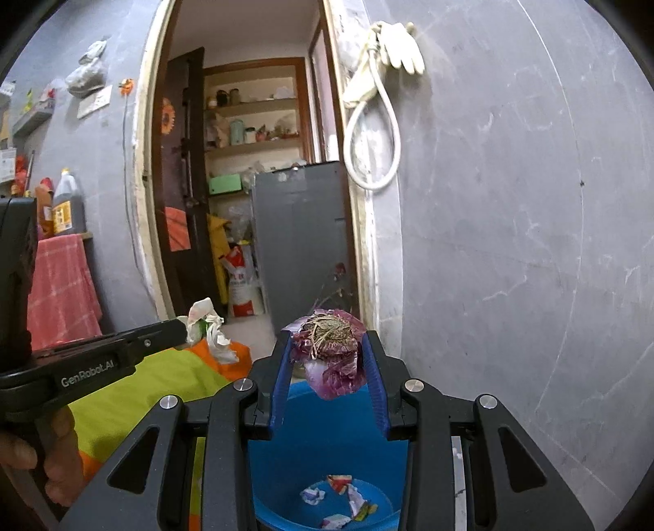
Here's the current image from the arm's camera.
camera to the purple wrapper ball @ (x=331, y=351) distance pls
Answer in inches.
4 inches
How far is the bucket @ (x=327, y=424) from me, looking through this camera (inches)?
15 inches
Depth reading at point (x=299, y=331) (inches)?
5 inches
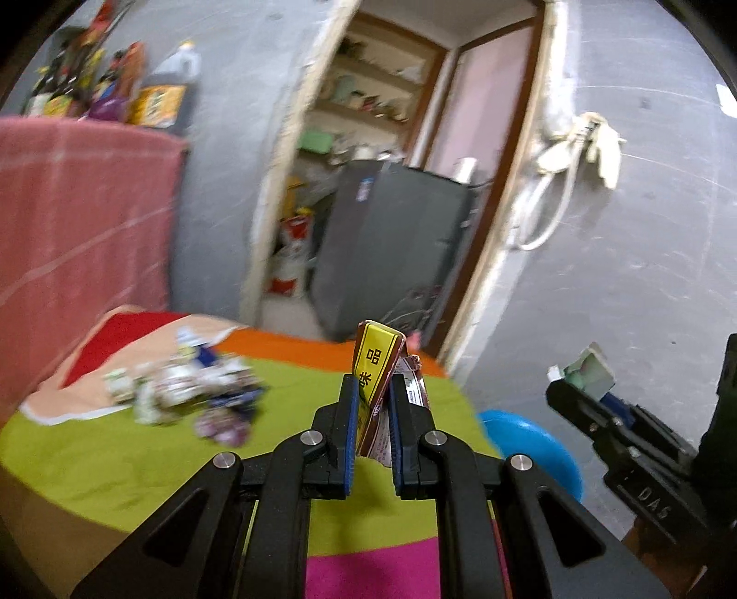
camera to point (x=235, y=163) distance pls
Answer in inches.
21 inches
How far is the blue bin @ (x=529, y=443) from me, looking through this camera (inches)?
19 inches
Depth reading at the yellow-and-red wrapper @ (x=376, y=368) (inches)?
5 inches
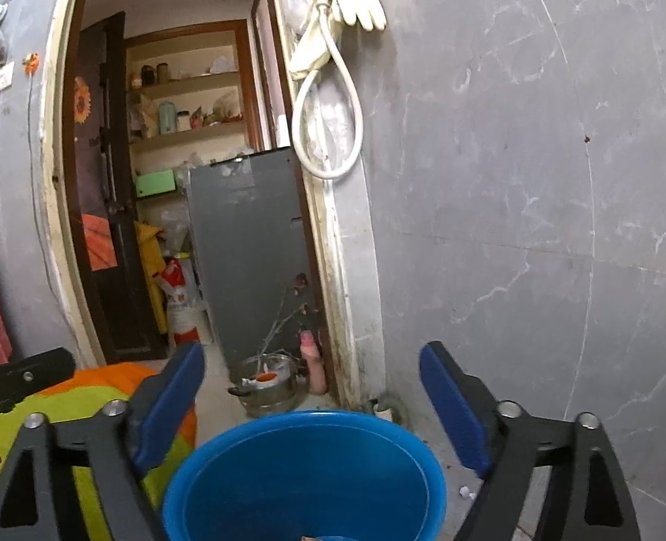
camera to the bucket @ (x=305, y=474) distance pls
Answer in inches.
14 inches
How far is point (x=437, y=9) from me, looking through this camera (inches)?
15 inches
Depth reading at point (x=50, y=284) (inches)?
22 inches
